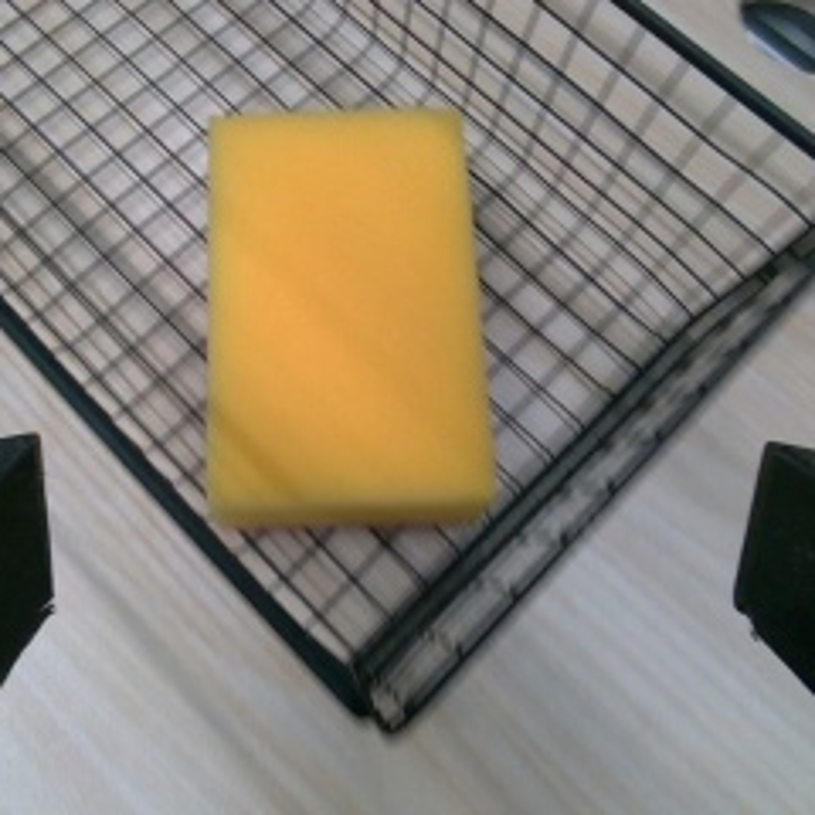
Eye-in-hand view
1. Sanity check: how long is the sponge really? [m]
0.109 m
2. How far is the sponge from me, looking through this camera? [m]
0.184 m
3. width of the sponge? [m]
0.067 m
